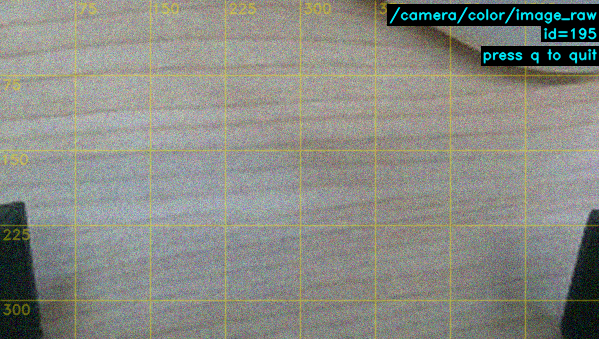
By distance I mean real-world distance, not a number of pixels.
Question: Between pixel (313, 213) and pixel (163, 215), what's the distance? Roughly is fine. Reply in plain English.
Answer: ~1 inch

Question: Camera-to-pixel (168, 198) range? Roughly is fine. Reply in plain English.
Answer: 4 inches, roughly.

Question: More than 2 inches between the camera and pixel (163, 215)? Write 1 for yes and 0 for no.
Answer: 1

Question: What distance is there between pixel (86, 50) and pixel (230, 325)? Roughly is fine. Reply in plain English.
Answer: About 3 inches.

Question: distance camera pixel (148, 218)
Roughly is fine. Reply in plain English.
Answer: About 4 inches from the camera.

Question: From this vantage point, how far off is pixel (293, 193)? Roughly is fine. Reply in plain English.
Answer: Its depth is about 4 inches.

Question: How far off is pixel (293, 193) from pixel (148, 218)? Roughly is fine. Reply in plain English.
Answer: Close to 1 inch.

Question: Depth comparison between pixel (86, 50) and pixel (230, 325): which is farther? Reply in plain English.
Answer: Pixel (86, 50), I'd say.

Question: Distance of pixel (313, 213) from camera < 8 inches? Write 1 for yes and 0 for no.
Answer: 1

